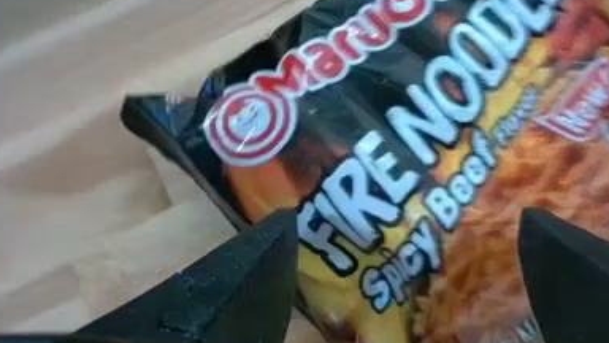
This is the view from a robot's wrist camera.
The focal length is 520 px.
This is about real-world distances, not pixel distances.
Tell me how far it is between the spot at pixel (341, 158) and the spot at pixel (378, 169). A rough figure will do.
1 centimetre
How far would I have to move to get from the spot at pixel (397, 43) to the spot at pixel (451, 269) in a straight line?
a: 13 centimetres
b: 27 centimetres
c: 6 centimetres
c
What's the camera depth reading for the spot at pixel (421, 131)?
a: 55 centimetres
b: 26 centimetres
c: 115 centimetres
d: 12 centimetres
d
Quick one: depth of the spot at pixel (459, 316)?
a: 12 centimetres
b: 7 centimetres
a
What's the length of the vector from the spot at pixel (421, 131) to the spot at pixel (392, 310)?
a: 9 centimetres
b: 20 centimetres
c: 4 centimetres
c
